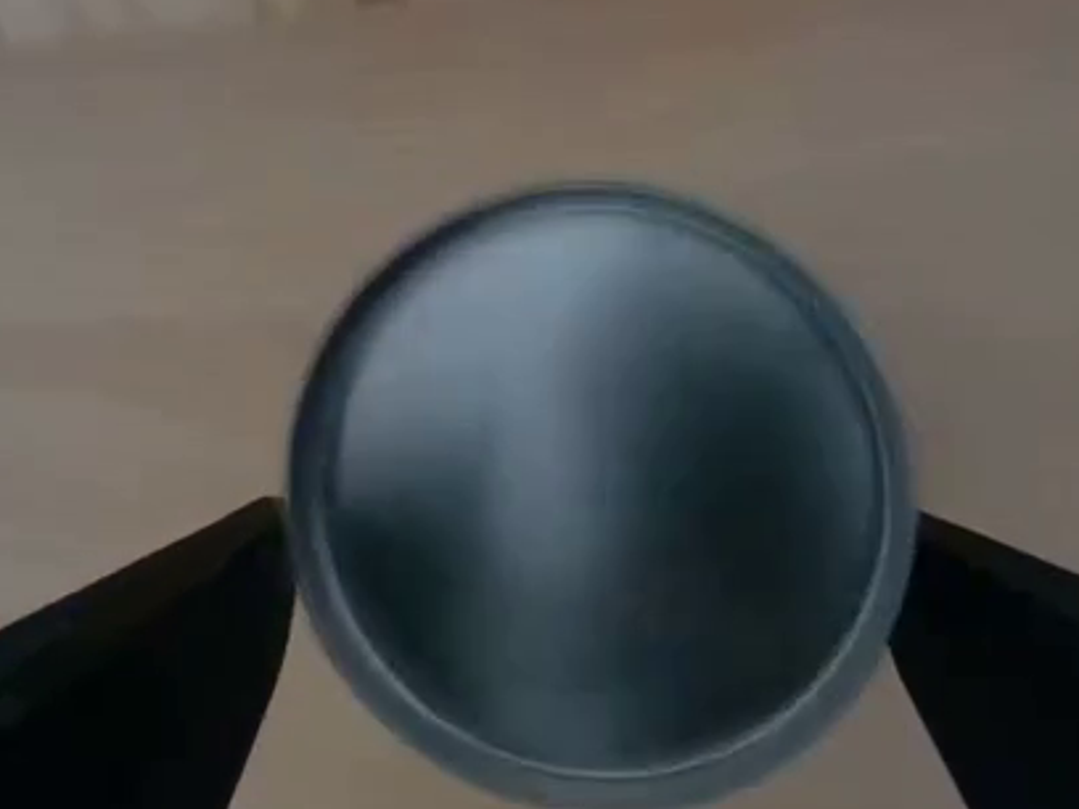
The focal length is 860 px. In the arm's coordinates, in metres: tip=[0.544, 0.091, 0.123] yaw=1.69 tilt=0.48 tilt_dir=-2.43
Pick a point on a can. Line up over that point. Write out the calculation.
Can: at (601, 482)
Spot straight below the gripper: (606, 548)
Gap right in the image ≈ 0.003 m
Gap up in the image ≈ 0.010 m
Image right, in the arm's axes = (cos(yaw), sin(yaw)) = (cos(1.69), sin(1.69)) = (-0.119, 0.993)
Image up, in the arm's axes = (-sin(yaw), cos(yaw)) = (-0.993, -0.119)
Move = gap right * image right + gap up * image up = 0.003 * (-0.119, 0.993) + 0.010 * (-0.993, -0.119) = (-0.010, 0.002) m
New position = tip + move = (0.544, 0.091) + (-0.010, 0.002) = (0.534, 0.093) m
Distance to move = sqrt((-0.010)^2 + 0.002^2) = 0.010 m
Lined up before moving (within 0.02 m)? 0.010 < 0.02, so yes
